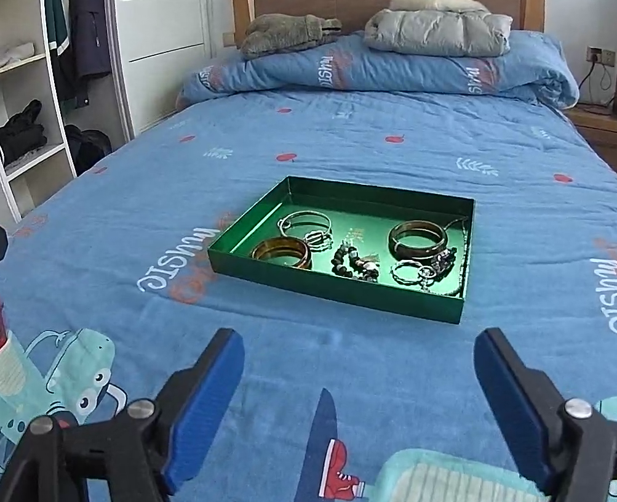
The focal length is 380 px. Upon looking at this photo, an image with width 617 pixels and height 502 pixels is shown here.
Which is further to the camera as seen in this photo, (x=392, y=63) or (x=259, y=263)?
(x=392, y=63)

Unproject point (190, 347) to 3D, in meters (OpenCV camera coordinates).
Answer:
(-0.125, 0.100, 0.373)

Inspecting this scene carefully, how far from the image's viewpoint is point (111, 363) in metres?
0.363

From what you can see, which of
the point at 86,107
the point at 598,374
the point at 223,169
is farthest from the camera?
the point at 86,107

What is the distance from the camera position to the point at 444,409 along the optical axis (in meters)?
0.280

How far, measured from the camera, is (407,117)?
98.3 cm

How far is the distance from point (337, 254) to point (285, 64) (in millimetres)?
1144

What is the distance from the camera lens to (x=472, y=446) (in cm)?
24.7

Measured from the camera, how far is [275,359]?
348mm

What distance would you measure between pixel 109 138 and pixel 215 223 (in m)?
1.411

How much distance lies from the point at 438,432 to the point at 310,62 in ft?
4.440

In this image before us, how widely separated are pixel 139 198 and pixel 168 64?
1.317m

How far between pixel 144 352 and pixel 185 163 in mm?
555

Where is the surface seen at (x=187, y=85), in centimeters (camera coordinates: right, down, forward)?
(-53.9, -69.1, 145.5)

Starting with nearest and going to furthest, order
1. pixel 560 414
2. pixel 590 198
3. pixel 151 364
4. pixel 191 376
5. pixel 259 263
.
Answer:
pixel 560 414 < pixel 191 376 < pixel 151 364 < pixel 259 263 < pixel 590 198

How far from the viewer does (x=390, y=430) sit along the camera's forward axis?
0.273m

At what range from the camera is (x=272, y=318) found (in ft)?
1.286

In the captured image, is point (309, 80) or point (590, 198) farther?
point (309, 80)

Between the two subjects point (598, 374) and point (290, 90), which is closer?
point (598, 374)

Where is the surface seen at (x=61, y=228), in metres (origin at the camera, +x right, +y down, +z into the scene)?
(-0.504, -0.037, 0.647)

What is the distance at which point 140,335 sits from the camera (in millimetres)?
393

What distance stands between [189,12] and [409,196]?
72.65 inches

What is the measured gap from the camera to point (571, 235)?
17.70 inches
